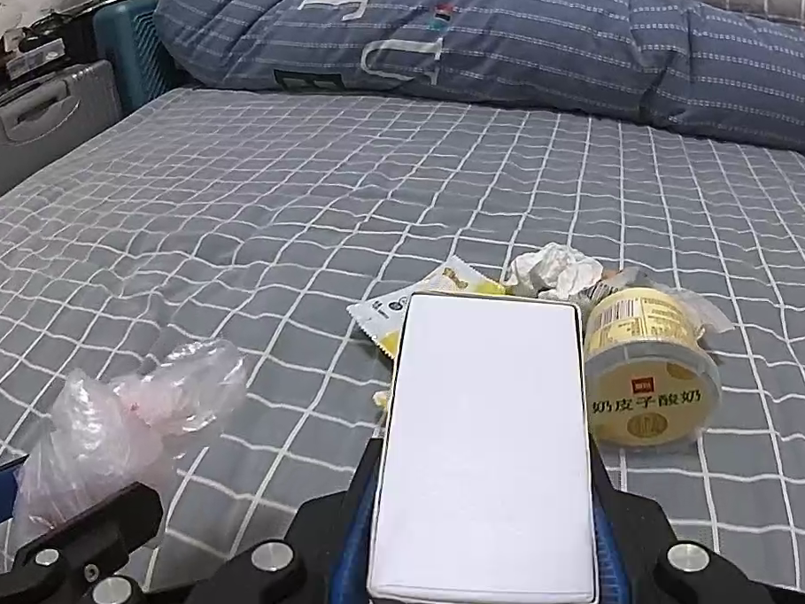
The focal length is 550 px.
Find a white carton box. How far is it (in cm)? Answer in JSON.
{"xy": [491, 444], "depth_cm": 10.1}
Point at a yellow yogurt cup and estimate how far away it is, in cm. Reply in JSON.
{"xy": [646, 383], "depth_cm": 27.5}
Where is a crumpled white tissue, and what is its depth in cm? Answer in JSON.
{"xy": [555, 269], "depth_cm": 39.8}
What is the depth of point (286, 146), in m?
0.71
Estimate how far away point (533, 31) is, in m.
0.75
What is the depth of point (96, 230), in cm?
50.6
